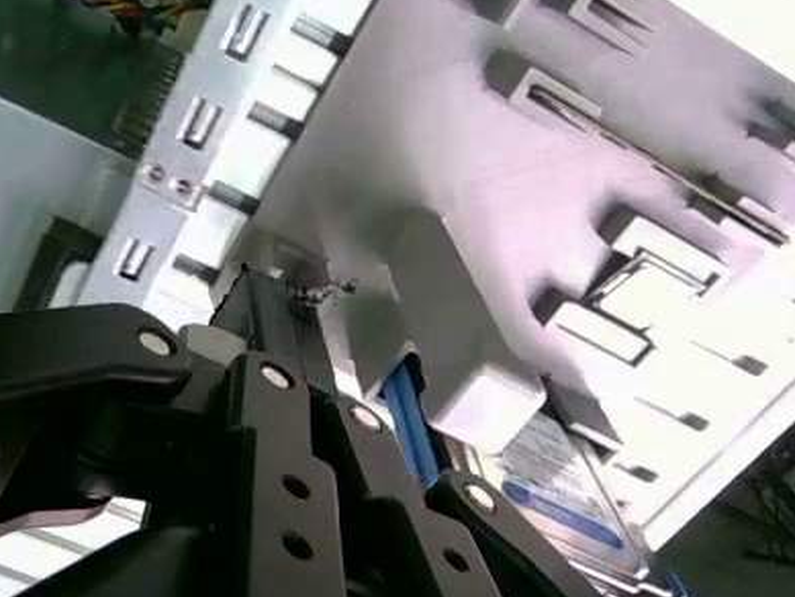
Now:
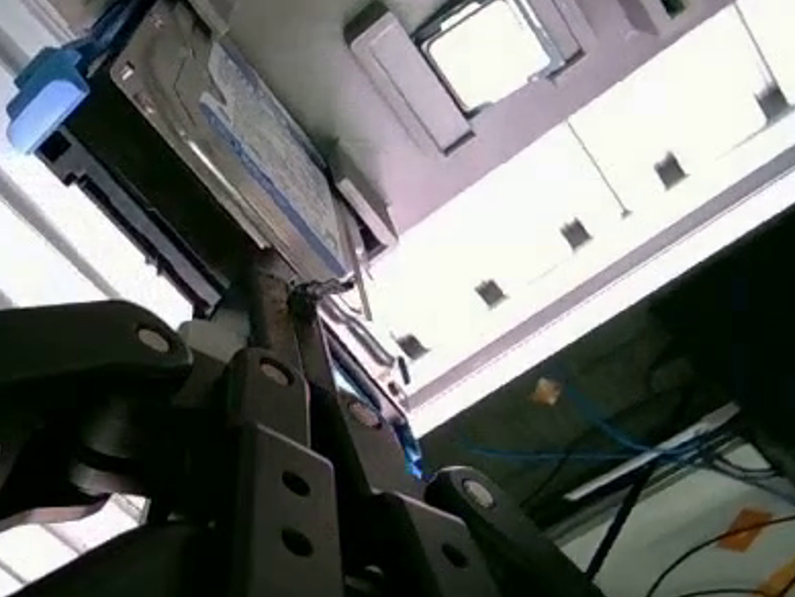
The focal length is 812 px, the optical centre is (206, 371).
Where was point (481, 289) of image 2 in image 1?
[689, 423]
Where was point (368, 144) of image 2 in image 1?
[574, 370]
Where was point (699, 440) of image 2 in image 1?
out of view
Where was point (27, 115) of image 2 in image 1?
hidden
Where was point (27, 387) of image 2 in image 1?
on the gripper
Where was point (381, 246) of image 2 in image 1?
[610, 452]
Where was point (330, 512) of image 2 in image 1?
on the gripper
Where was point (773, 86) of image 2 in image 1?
out of view
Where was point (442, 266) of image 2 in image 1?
[653, 419]
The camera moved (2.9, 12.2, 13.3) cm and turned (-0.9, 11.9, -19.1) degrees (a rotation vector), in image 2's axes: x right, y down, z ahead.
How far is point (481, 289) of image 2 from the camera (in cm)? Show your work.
Same point in image 1: (689, 423)
Lens distortion: small
With the camera's turn undone = (689, 423) rotated by (0.9, -11.9, 19.1) degrees = (449, 521)
Disparity in y = 521 − 289 = 232 px
Pixels from centre = 521 − 371 = 150 px
Depth = (focal length × move down − pixels from centre × move ahead) ÷ disparity = (812 × 12.2 − 150 × 13.3) ÷ 232 = (9906.4 − 1995) ÷ 232 = 7911.4 ÷ 232 = 34.1 cm
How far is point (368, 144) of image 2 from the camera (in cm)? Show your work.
Same point in image 1: (574, 370)
Lens distortion: small
With the camera's turn undone = (574, 370) rotated by (0.9, -11.9, 19.1) degrees = (372, 444)
Disparity in y = 444 − 144 = 300 px
Pixels from centre = 444 − 371 = 73 px
Depth = (focal length × move down − pixels from centre × move ahead) ÷ disparity = (812 × 12.2 − 73 × 13.3) ÷ 300 = (9906.4 − 970.9) ÷ 300 = 8935.5 ÷ 300 = 29.8 cm
